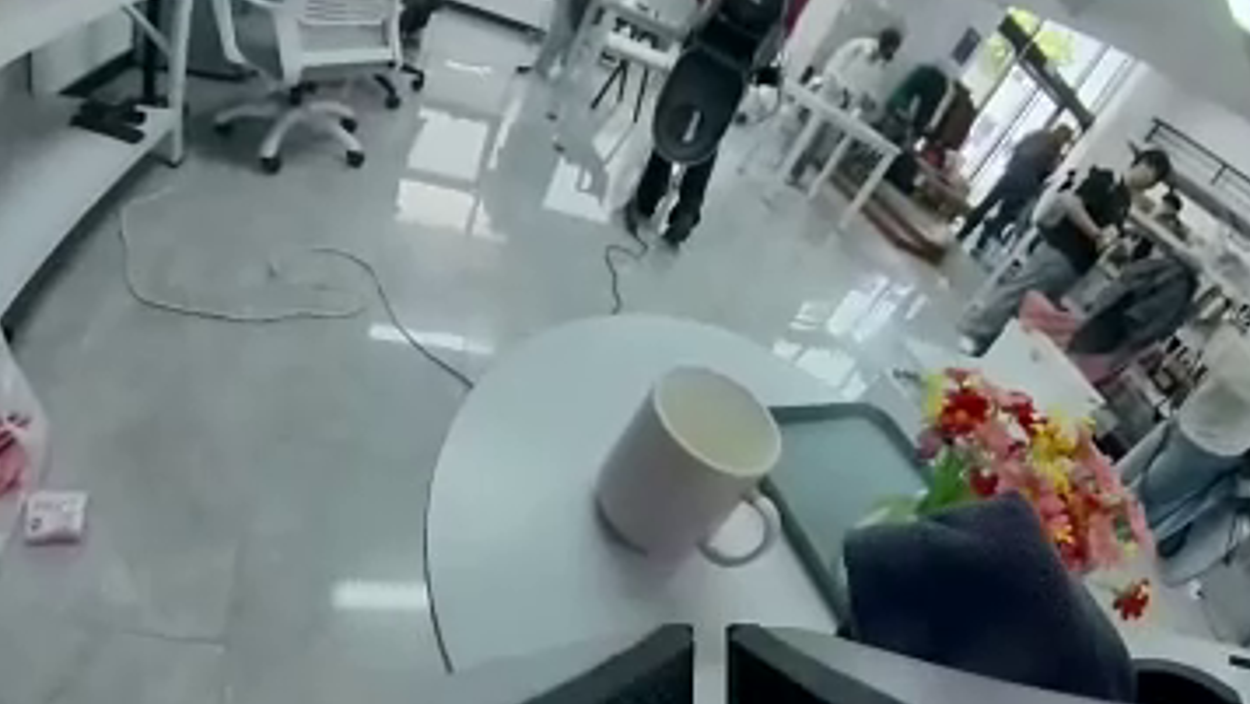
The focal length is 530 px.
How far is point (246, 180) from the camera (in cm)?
124.6
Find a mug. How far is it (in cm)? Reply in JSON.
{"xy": [695, 464], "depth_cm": 26.9}
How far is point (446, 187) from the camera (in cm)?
173.3
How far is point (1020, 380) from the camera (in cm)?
150.8
